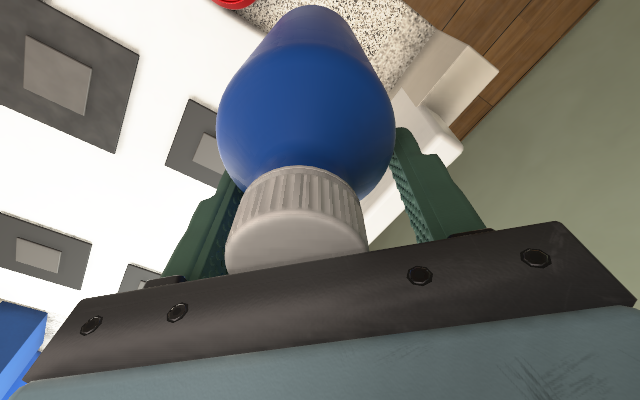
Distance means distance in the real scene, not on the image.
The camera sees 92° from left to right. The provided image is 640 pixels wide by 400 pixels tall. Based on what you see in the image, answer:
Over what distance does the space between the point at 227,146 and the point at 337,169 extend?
4.4 centimetres

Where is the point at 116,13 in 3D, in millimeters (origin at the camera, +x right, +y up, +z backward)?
(-349, 319, -527)

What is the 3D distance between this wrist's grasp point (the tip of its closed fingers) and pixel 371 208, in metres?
0.349

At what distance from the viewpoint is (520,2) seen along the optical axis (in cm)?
131.8

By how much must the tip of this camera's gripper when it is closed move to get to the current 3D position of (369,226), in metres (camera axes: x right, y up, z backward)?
(0.082, -0.062, -0.355)

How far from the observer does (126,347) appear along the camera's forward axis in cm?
6.1

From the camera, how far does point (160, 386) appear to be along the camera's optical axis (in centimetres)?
5.2

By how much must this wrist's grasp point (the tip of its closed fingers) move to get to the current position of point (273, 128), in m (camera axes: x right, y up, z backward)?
(-0.013, 0.004, 0.059)

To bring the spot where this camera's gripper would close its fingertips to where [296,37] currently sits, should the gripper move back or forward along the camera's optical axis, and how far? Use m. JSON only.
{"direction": "back", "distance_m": 0.038}

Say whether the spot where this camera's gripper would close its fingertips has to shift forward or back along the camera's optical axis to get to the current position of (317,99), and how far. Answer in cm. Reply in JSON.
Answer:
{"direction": "back", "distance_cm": 5.7}

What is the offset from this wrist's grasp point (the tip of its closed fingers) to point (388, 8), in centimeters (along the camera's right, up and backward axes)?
(12.2, 32.1, -39.3)

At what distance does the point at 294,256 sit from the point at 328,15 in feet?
0.549

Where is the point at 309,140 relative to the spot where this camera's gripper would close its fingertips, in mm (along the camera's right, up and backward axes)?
(-2, -1, 62)

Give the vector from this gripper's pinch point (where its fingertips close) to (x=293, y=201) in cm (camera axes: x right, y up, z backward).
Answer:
(-0.5, -1.8, 8.8)

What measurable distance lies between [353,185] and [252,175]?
33 mm

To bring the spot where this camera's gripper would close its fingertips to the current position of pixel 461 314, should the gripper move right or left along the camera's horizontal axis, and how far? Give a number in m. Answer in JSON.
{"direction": "right", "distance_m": 0.024}

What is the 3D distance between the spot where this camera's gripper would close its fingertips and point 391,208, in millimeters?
353

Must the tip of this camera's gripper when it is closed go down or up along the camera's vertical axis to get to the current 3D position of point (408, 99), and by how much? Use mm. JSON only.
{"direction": "up", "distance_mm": 158}

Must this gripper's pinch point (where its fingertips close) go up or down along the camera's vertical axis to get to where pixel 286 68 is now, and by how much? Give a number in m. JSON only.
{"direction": "up", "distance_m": 0.024}

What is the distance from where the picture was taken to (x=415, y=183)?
0.104 m
